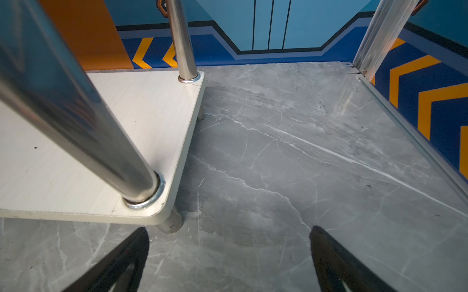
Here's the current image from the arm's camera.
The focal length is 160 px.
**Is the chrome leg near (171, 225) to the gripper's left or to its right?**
Left

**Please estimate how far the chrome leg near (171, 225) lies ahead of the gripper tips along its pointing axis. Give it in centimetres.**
4.3 cm

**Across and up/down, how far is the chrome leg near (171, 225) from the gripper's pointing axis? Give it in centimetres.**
Left: 5.5 cm, then down: 4.7 cm

